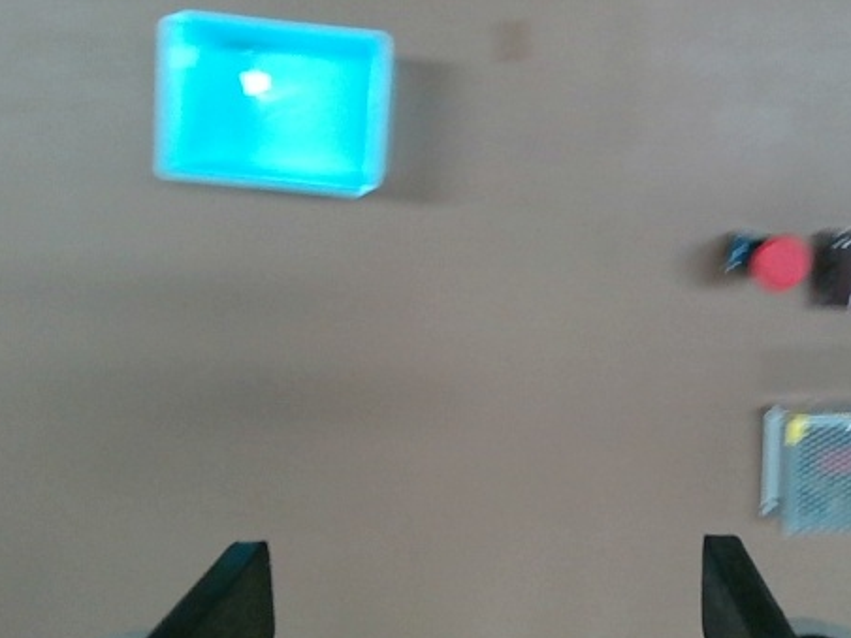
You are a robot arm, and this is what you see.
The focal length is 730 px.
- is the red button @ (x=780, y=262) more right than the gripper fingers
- Yes.
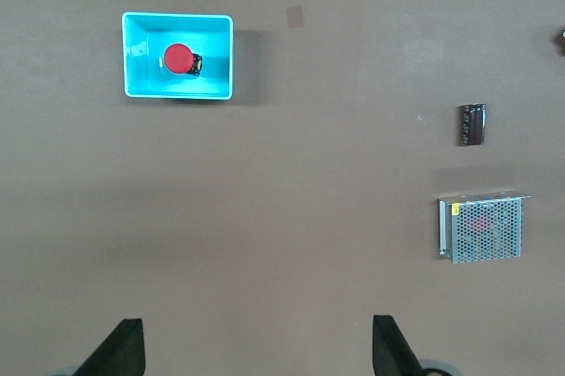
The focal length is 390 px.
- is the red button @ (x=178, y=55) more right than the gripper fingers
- No.
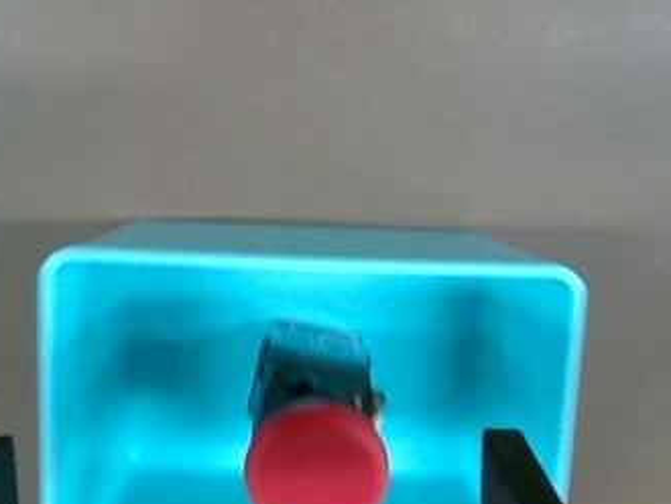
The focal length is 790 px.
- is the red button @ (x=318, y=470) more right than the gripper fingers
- Yes.
